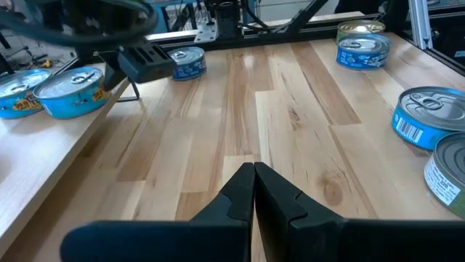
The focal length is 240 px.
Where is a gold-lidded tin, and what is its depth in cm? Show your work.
Location: (356, 26)
Edges: (337, 33), (382, 22)
Size in the image = sqrt((382 - 337)^2 + (33 - 22)^2) = 46 px
Real size: about 9.7 cm
Distance = focal length * real size / size in the image = 240 * 9.7 / 46 = 50.6 cm
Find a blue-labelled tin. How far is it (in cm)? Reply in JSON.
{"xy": [19, 105], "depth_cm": 31.1}
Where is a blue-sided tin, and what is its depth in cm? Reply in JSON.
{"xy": [429, 116], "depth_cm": 24.7}
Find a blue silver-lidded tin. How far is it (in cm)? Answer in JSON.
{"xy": [364, 49], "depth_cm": 39.1}
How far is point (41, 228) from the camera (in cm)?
23.2
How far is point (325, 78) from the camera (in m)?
0.39
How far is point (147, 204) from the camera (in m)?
0.24
